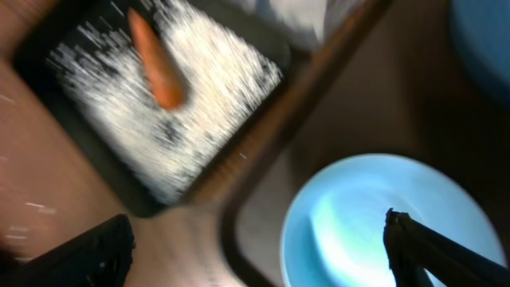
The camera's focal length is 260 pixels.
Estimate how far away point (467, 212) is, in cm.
15.0
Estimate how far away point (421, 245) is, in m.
0.072
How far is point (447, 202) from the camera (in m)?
0.158
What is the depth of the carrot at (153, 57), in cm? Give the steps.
Physical span ≈ 2.5 cm
Edge pixels: (142, 62), (165, 53)
Span in the image = √((165 − 142)² + (62 − 53)²) = 25 px
Depth = focal length × physical span / span in the image = 260 × 2.5 / 25 = 26.0 cm
